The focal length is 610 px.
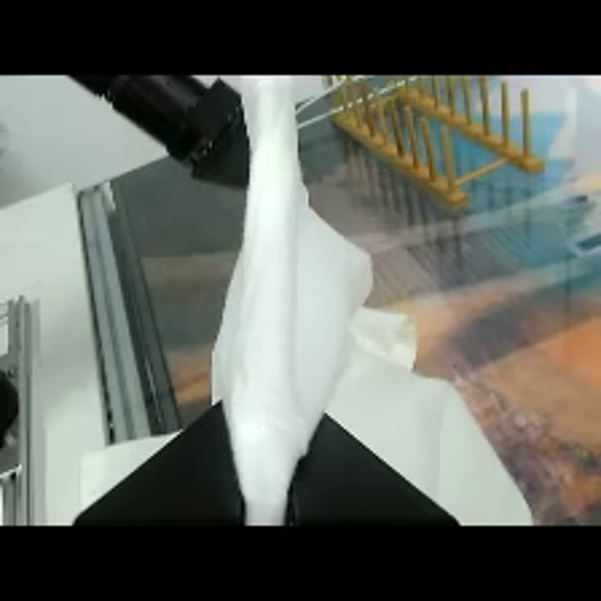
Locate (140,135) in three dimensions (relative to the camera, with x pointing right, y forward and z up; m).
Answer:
(-0.200, 1.028, 0.330)

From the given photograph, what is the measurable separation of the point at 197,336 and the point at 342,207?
0.250 metres

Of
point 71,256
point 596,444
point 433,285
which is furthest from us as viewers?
point 71,256

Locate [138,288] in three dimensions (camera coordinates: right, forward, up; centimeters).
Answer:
(-15.5, 77.6, 5.6)

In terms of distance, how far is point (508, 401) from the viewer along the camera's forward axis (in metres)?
0.497

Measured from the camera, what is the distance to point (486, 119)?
2.575ft

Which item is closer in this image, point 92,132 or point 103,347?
point 103,347

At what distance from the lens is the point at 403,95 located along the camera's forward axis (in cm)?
91.5

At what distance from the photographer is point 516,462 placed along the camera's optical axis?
45.6 cm

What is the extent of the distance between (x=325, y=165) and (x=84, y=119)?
1.396 ft

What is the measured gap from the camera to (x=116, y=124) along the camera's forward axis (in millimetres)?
1016

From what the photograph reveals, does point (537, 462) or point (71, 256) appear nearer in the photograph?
point (537, 462)

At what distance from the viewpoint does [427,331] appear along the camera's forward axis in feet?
1.893

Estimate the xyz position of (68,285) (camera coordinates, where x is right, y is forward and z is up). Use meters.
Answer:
(-0.258, 0.827, 0.063)

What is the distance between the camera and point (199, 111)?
20.13 inches

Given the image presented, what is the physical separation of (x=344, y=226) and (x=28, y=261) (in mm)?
474

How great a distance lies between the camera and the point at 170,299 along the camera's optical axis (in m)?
0.740

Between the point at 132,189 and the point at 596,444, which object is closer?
the point at 596,444

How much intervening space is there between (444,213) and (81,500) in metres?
0.490

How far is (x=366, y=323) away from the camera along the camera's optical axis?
57.6 cm

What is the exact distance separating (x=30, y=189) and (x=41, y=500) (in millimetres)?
670

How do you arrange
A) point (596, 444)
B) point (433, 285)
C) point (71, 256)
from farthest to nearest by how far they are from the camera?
point (71, 256) > point (433, 285) > point (596, 444)

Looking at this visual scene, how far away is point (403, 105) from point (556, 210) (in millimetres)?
339
